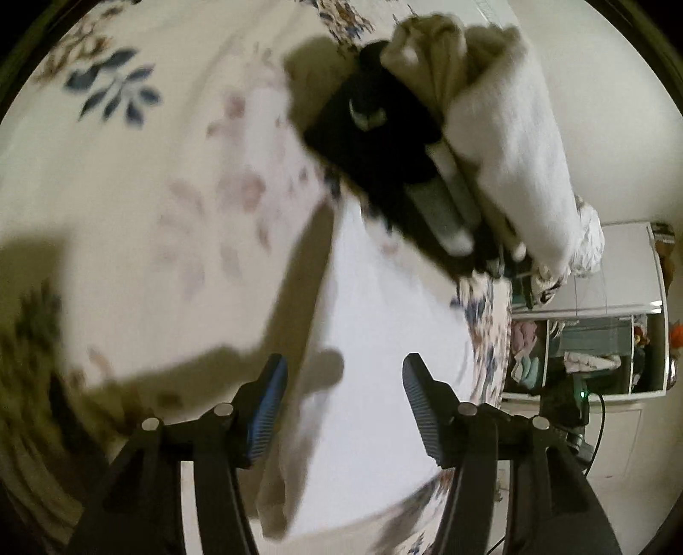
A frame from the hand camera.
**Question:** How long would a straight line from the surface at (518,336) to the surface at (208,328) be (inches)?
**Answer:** 101.2

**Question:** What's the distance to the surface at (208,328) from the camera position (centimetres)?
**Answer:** 10.7

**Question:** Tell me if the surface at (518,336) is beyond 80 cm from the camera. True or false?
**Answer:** True.

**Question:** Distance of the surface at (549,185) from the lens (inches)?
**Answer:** 5.8

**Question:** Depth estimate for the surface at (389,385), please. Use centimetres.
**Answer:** 19.9

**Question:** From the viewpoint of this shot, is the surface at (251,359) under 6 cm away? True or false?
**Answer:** False.

